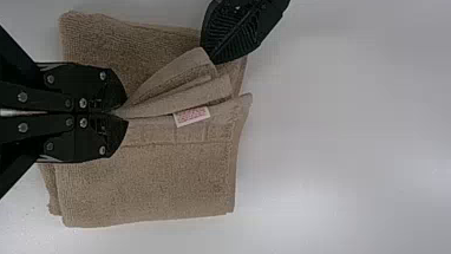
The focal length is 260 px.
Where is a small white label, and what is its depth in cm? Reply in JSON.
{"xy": [187, 117], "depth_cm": 23.7}
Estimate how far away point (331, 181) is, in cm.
36.8
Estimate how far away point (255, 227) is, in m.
0.353
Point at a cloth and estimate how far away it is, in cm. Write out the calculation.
Pixel: (165, 180)
Edges: (132, 221), (161, 26)
Span in the image = √((161 - 132)² + (221 - 26)²) = 197 px
True span ≈ 20.5 cm
Depth = focal length · true span / span in the image = 260 · 20.5 / 197 = 27.1 cm
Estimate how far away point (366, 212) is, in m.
0.399
